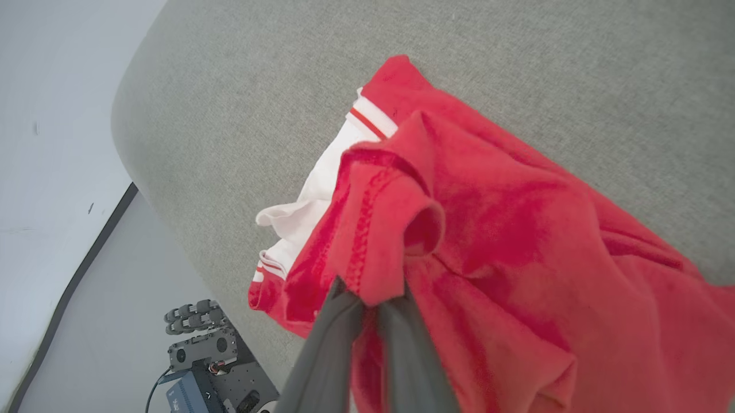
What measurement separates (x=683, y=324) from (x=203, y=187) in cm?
33.7

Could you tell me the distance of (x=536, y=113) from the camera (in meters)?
0.160

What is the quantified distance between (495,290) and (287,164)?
167 millimetres

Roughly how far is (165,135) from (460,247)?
0.329 meters

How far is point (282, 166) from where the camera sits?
0.224 metres

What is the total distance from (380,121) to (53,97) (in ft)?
3.104

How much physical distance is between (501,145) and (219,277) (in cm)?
24.6

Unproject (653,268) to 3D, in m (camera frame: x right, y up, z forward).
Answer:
(0.127, -0.028, 0.121)

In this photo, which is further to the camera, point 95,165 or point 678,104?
point 95,165

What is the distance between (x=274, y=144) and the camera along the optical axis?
0.751 ft

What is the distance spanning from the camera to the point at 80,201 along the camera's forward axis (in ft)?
2.906

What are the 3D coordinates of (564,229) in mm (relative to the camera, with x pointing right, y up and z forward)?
(89, -11, 127)

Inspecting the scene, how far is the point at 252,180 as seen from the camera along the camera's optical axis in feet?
0.777

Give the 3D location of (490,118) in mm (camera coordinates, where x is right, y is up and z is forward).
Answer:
(74, 52, 168)

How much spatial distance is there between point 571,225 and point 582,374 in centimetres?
6.5

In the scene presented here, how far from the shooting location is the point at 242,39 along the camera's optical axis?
266 mm

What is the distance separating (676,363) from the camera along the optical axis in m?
0.113

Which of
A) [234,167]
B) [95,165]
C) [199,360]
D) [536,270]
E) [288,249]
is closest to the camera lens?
[536,270]

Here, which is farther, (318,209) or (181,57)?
(181,57)

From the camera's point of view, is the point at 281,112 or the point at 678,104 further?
the point at 281,112

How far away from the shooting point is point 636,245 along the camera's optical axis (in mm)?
125

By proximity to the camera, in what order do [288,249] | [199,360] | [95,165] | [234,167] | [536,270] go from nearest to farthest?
[536,270] < [288,249] < [234,167] < [199,360] < [95,165]

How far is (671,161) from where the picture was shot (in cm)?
13.4
